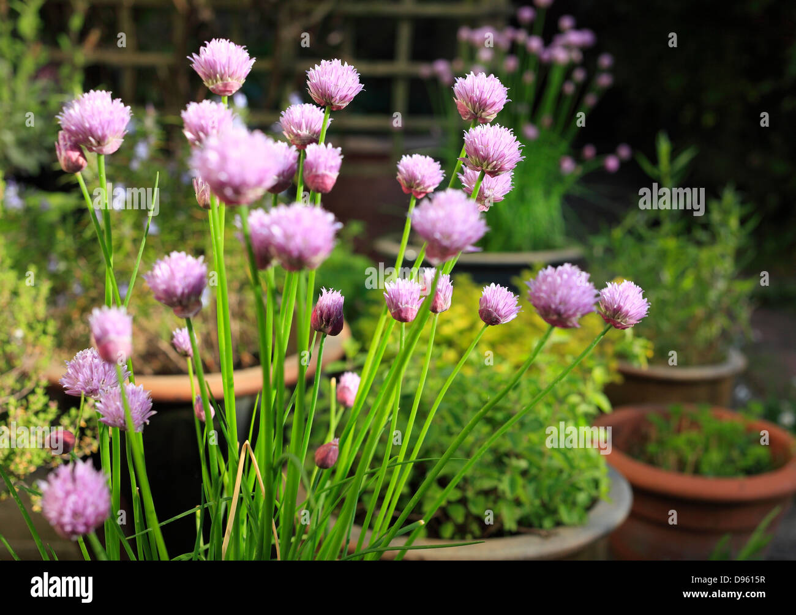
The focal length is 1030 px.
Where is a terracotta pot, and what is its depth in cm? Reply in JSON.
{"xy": [215, 384], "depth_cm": 112.2}
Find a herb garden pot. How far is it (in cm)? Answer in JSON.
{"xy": [535, 540], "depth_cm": 107.5}
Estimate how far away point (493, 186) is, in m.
0.772
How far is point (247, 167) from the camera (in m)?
0.631
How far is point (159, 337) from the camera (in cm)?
141.5
